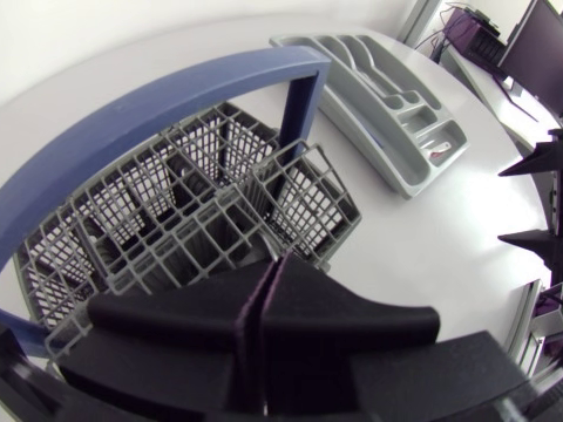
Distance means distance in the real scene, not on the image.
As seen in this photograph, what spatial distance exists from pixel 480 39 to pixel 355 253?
49.18 inches

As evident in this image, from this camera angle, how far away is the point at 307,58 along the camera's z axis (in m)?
0.104

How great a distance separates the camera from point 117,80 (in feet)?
1.174

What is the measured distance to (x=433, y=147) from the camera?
17.09 inches

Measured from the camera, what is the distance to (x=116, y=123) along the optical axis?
0.198 feet

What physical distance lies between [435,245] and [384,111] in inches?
8.74

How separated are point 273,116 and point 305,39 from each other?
195 millimetres

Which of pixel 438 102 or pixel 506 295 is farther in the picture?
pixel 438 102

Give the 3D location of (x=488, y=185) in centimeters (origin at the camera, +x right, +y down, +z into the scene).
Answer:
(43.6, -4.5, 43.6)

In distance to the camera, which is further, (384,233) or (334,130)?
(334,130)

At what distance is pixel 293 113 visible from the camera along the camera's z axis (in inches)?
6.14

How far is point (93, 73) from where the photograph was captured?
1.165ft

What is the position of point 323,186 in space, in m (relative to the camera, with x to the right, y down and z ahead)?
(0.030, -0.017, 0.190)

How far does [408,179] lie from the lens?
37.7cm

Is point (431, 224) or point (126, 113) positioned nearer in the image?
point (126, 113)

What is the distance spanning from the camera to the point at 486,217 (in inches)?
15.31

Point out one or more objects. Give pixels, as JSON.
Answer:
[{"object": "organizer", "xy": [389, 107]}, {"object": "basket", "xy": [162, 223]}]

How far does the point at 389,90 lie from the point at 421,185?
255 millimetres
